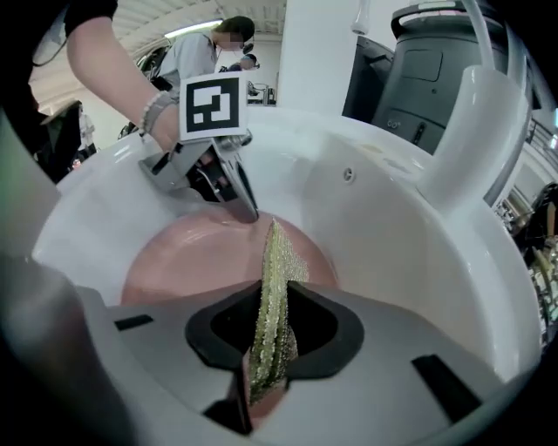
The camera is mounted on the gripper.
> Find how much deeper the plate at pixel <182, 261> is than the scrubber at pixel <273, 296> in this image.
Compared with the scrubber at pixel <273, 296>, the plate at pixel <182, 261> is farther from the lens by 64 mm.
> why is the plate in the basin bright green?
it isn't green, the plate is pink.
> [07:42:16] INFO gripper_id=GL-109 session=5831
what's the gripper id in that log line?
GL-109
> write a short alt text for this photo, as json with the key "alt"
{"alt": "wrist camera view of a gripper holding a sponge over a pink plate in a white sink"}
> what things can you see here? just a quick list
sponge, pink plate, white sink, grippers, square black and white marker, dark bin, people
